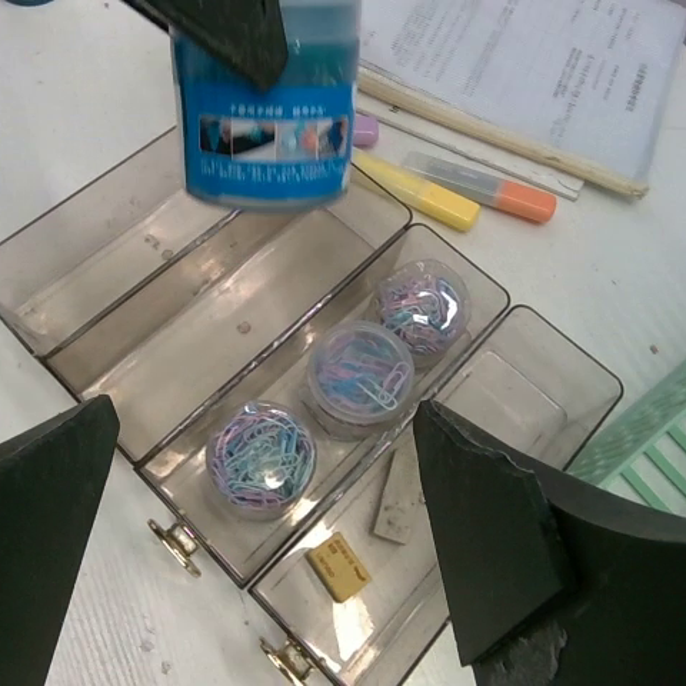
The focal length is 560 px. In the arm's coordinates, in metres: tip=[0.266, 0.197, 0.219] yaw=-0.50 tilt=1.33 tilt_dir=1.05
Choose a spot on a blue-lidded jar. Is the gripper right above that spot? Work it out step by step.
Blue-lidded jar: at (269, 150)
Spot straight below the gripper: (251, 510)
Offset right in the image ~ -0.001 m
Offset up in the image ~ 0.084 m
Image right, in the arm's axes = (cos(yaw), sin(yaw)) = (cos(-0.50), sin(-0.50)) = (0.878, -0.479)
Image up, in the arm's axes = (-sin(yaw), cos(yaw)) = (0.479, 0.878)
Move = offset right * image right + offset up * image up = -0.001 * (0.878, -0.479) + 0.084 * (0.479, 0.878) = (0.039, 0.074) m
Goal = tip + move = (0.266, 0.197) + (0.039, 0.074) = (0.305, 0.271) m
Distance to move = sqrt(0.039**2 + 0.074**2) = 0.084 m
Lined up (within 0.02 m)? 0.084 >= 0.02, so no
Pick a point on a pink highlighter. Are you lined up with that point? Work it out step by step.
Pink highlighter: at (370, 129)
Spot straight below the gripper: (251, 510)
Offset right in the image ~ 0.082 m
Offset up in the image ~ 0.292 m
Image right, in the arm's axes = (cos(yaw), sin(yaw)) = (cos(-0.50), sin(-0.50)) = (0.878, -0.479)
Image up, in the arm's axes = (-sin(yaw), cos(yaw)) = (0.479, 0.878)
Move = offset right * image right + offset up * image up = 0.082 * (0.878, -0.479) + 0.292 * (0.479, 0.878) = (0.212, 0.217) m
Goal = tip + move = (0.266, 0.197) + (0.212, 0.217) = (0.478, 0.414) m
Distance to move = sqrt(0.212**2 + 0.217**2) = 0.303 m
Lined up (within 0.02 m)? 0.303 >= 0.02, so no
